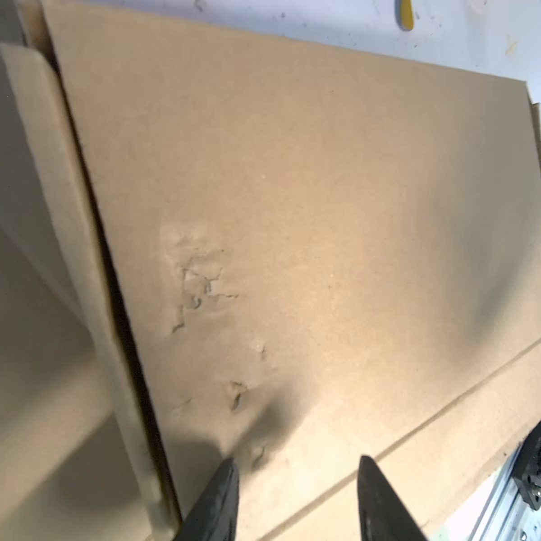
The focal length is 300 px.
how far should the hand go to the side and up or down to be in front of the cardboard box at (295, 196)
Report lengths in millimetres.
Right 2mm and up 68mm
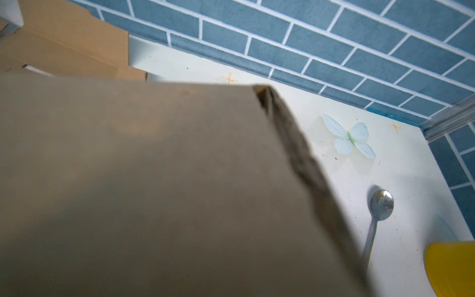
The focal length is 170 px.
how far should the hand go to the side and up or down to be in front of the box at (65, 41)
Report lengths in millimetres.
Left 266mm and up 117mm
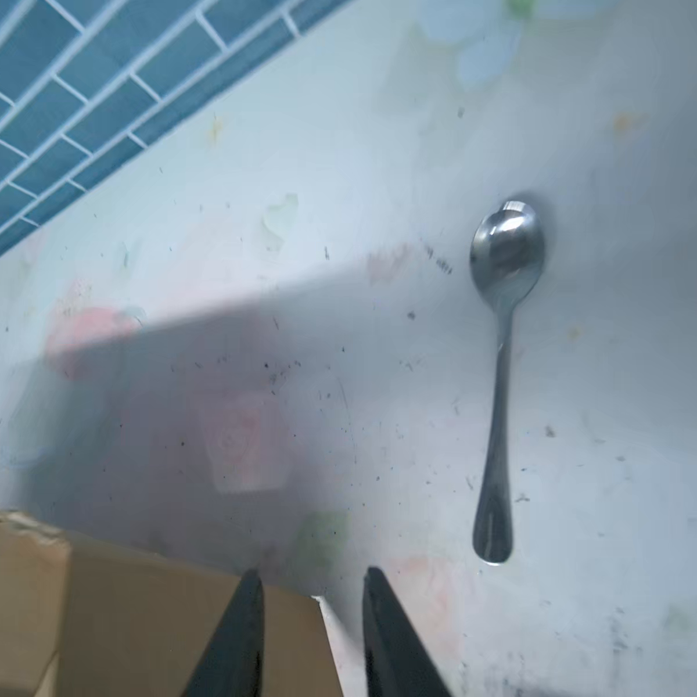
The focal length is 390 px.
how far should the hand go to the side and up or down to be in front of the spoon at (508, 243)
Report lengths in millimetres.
Right 102mm and up 50mm
